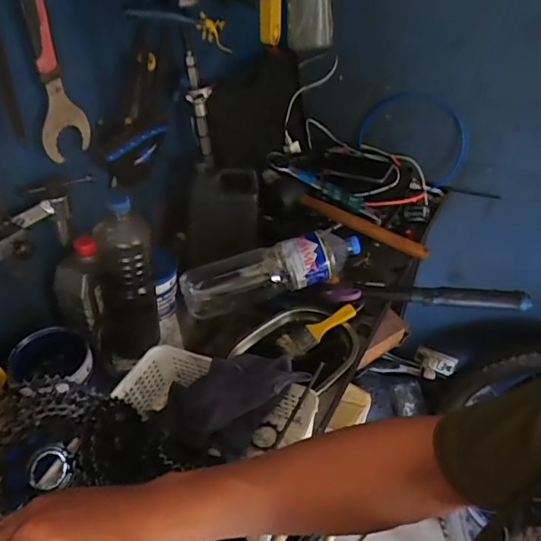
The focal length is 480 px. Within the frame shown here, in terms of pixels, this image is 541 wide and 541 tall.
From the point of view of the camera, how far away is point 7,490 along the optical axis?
1.607 feet

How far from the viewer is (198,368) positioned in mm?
650

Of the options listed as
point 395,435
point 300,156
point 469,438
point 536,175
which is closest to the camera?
point 469,438

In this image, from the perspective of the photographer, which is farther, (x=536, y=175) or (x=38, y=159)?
(x=536, y=175)

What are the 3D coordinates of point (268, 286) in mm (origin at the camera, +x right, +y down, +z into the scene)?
(-3, 27, 791)

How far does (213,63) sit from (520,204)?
663 millimetres

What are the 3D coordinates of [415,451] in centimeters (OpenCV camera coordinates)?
(11.7, 14.7, 38.9)

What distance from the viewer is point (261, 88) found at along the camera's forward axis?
3.331 feet

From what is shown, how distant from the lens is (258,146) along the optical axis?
100.3 centimetres

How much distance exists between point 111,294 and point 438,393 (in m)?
1.071

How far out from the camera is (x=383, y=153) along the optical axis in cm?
111.7

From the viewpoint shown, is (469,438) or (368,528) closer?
(469,438)

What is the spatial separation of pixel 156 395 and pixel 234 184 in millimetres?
385

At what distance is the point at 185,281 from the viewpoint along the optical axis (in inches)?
32.25

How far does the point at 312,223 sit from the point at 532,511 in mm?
704

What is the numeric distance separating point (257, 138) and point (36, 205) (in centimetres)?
50.5

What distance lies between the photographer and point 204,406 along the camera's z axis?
575 mm

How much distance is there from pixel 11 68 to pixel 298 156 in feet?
2.155

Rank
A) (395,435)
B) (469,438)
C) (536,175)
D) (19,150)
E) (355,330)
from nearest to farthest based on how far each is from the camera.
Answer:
(469,438)
(395,435)
(19,150)
(355,330)
(536,175)

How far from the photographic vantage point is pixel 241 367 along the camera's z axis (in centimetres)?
61.0

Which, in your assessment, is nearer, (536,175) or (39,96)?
(39,96)

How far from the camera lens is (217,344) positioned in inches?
32.53

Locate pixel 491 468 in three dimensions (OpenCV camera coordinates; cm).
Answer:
(15.1, 13.5, 32.7)
